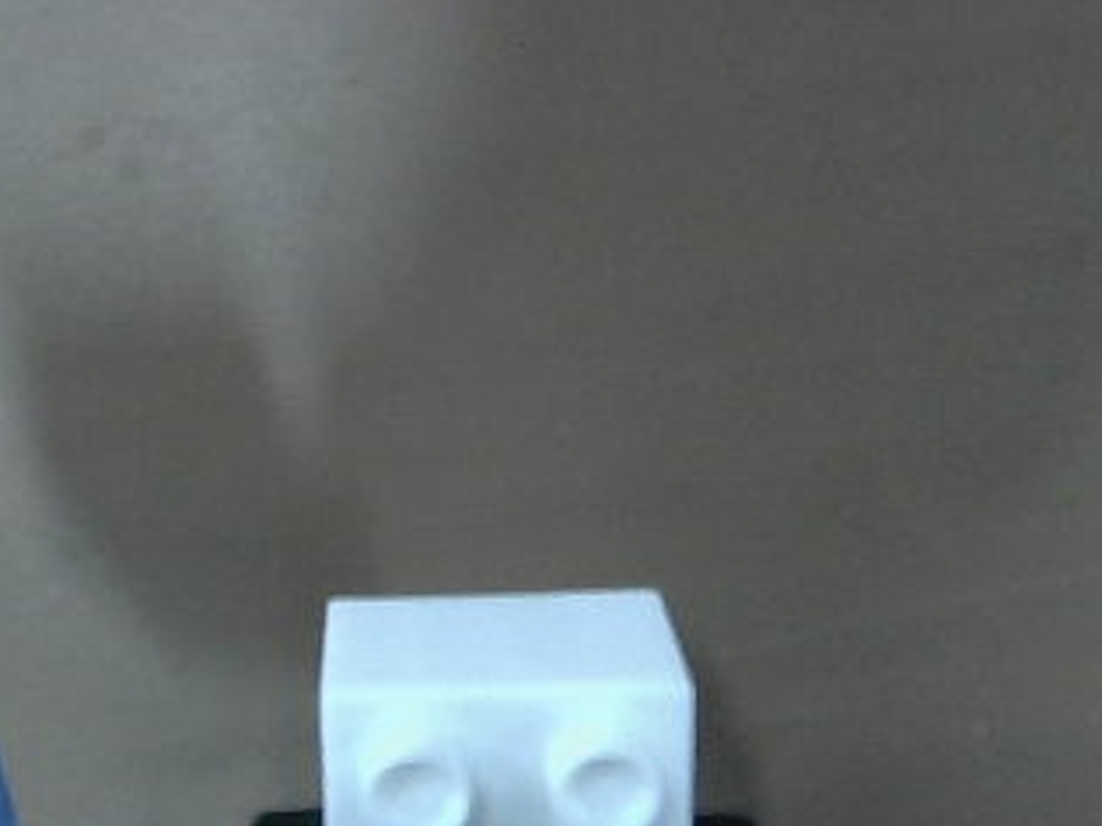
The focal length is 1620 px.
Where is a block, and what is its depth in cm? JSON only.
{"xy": [505, 729], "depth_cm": 14.2}
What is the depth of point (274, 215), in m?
0.175
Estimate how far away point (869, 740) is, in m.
0.187
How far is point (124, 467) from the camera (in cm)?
18.2
